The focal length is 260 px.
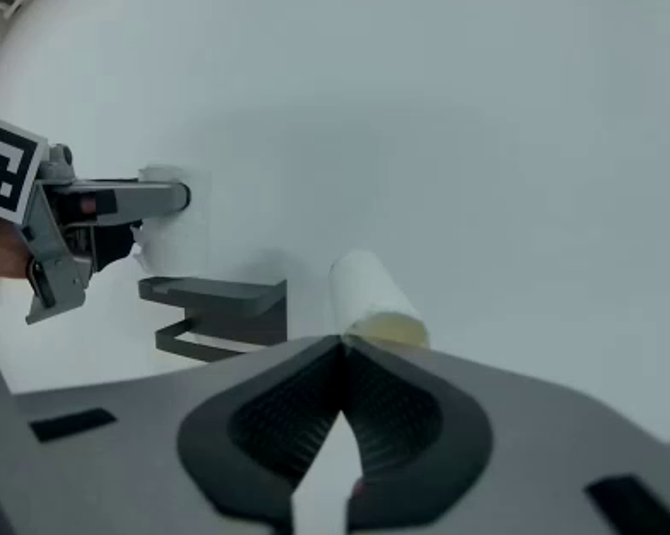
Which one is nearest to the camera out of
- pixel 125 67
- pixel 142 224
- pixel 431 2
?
pixel 142 224

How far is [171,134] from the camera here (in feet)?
1.110

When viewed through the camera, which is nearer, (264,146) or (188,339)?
(264,146)

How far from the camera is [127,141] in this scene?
14.02 inches

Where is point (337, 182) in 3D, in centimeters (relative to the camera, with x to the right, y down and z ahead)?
(0.3, -10.7, 31.0)

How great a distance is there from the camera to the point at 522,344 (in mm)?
304

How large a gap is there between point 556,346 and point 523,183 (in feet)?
0.754

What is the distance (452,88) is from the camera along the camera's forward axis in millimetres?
265

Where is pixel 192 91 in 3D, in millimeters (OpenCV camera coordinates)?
(-238, -273, 322)

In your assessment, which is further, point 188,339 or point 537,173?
point 188,339

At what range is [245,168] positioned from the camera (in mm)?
327

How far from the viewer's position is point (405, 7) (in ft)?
0.817

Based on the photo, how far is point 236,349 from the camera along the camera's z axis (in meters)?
0.372

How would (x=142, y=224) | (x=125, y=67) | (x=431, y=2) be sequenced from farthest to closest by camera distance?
(x=125, y=67), (x=431, y=2), (x=142, y=224)

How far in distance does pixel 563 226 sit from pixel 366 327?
1.105 ft

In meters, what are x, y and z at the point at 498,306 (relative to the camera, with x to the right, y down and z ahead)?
(0.207, 0.058, 0.303)

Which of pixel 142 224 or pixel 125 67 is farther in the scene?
pixel 125 67

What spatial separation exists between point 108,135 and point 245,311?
467 millimetres

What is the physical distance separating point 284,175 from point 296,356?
0.912ft

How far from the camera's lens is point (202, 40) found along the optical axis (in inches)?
12.02

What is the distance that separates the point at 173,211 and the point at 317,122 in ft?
0.692

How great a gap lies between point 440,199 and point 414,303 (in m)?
0.134

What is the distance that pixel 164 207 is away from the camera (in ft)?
0.625
